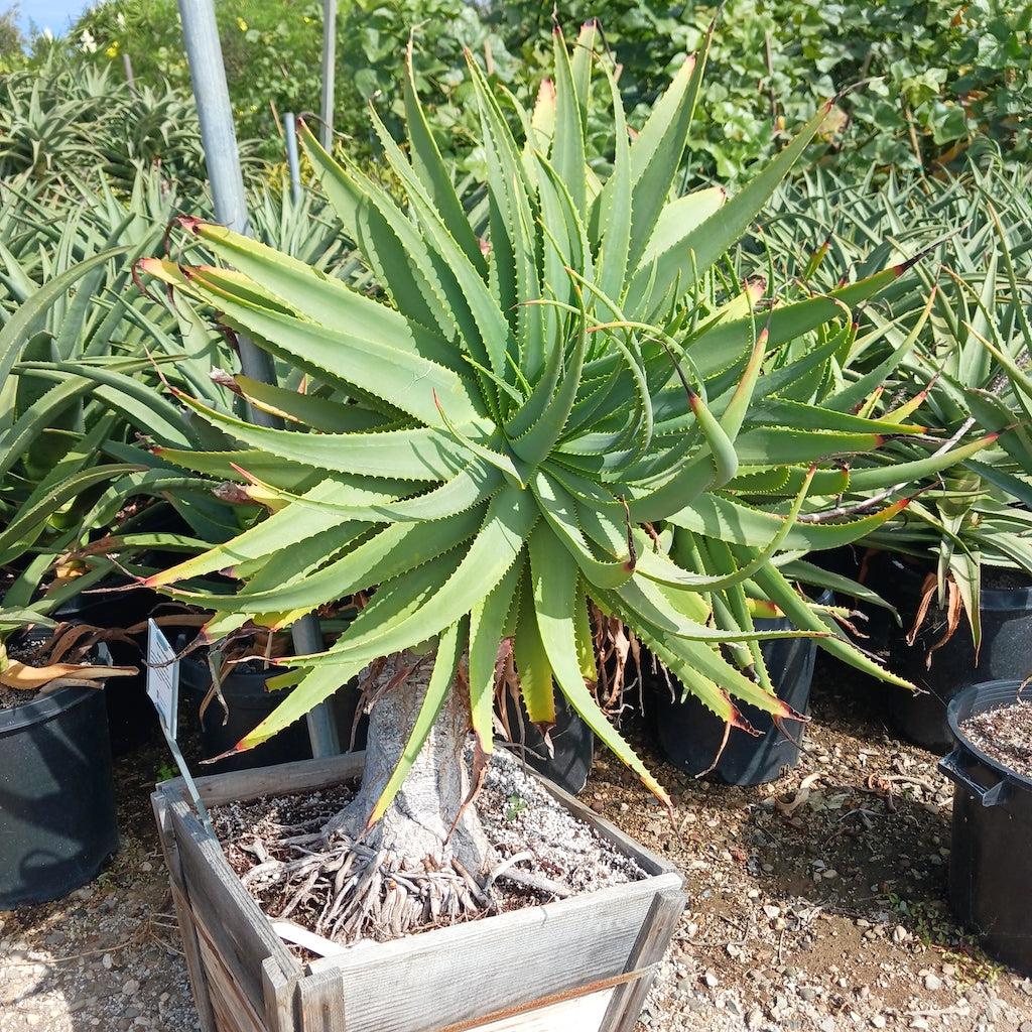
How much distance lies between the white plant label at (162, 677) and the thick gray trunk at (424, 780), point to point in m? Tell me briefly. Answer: approx 0.33 meters
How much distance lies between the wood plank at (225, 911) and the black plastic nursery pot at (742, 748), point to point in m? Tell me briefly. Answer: approx 1.18 meters
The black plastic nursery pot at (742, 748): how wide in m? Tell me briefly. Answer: Probably around 0.25 meters.
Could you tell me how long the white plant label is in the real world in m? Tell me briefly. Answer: Around 0.14 meters long.
